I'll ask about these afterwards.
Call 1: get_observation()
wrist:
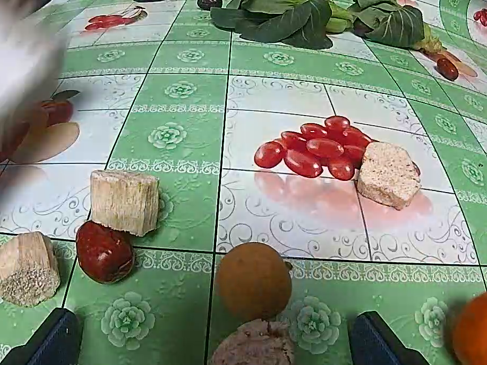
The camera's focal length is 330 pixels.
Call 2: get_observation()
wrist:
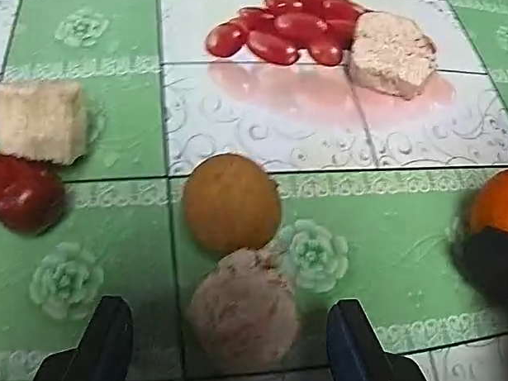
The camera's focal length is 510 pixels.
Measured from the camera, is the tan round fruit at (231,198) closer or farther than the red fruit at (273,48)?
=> closer
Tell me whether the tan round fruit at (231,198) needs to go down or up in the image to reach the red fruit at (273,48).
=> up
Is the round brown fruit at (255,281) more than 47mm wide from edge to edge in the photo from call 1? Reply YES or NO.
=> NO.
